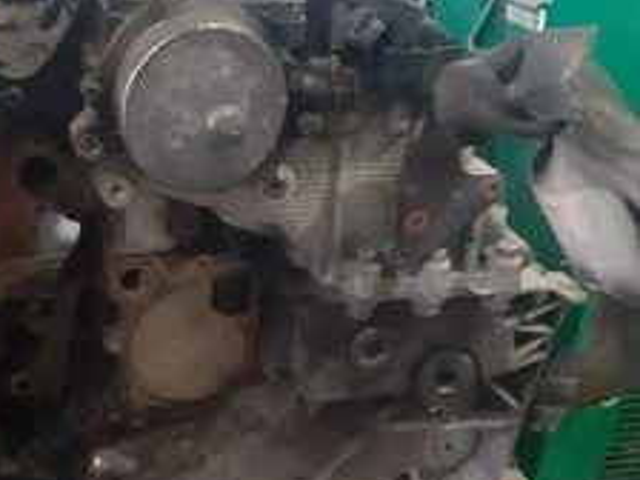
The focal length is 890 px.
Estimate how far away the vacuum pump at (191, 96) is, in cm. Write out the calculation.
Endpoints: (200, 0), (200, 194)
True size ≈ 11.0 cm
Size in the image = 194 − 0 = 194 px
Distance = focal length × true size ÷ size in the image = 890 × 11.0 ÷ 194 = 50.5 cm
